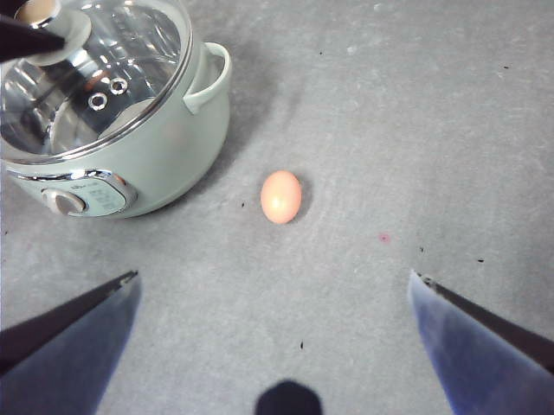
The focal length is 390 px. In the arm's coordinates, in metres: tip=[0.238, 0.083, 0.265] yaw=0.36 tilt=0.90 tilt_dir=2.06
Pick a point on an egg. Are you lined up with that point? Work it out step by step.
Egg: at (281, 190)
Spot straight below the gripper: (326, 373)
Offset right in the picture ≈ -0.035 m
Offset up in the picture ≈ 0.166 m
Picture right, in the arm's axes = (cos(yaw), sin(yaw)) = (cos(0.36), sin(0.36)) = (0.936, 0.352)
Picture up, in the arm's axes = (-sin(yaw), cos(yaw)) = (-0.352, 0.936)
Move = offset right × picture right + offset up × picture up = -0.035 × (0.936, 0.352) + 0.166 × (-0.352, 0.936) = (-0.091, 0.143) m
New position = tip + move = (0.238, 0.083) + (-0.091, 0.143) = (0.147, 0.226) m
Length of the move = √((-0.091)² + 0.143²) = 0.169 m
Lined up (within 0.02 m)? 0.169 ≥ 0.02, so no
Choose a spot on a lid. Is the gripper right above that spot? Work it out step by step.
Lid: at (72, 99)
Spot straight below the gripper: (326, 373)
Offset right in the picture ≈ -0.267 m
Offset up in the picture ≈ 0.278 m
Picture right, in the arm's axes = (cos(yaw), sin(yaw)) = (cos(0.36), sin(0.36)) = (0.936, 0.352)
Picture up, in the arm's axes = (-sin(yaw), cos(yaw)) = (-0.352, 0.936)
Move = offset right × picture right + offset up × picture up = -0.267 × (0.936, 0.352) + 0.278 × (-0.352, 0.936) = (-0.348, 0.166) m
New position = tip + move = (0.238, 0.083) + (-0.348, 0.166) = (-0.110, 0.249) m
Length of the move = √((-0.348)² + 0.166²) = 0.386 m
Lined up (within 0.02 m)? 0.386 ≥ 0.02, so no
